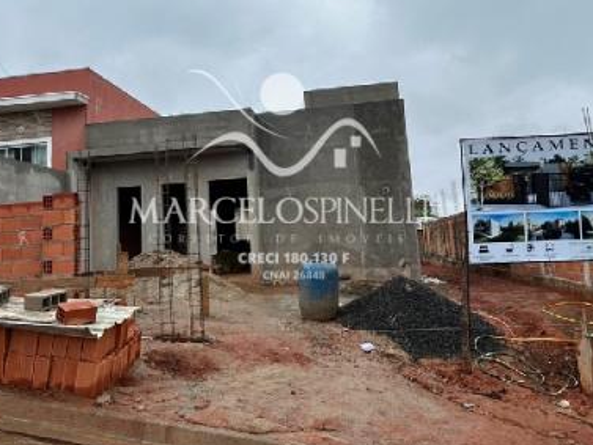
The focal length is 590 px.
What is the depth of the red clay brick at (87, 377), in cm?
525.8
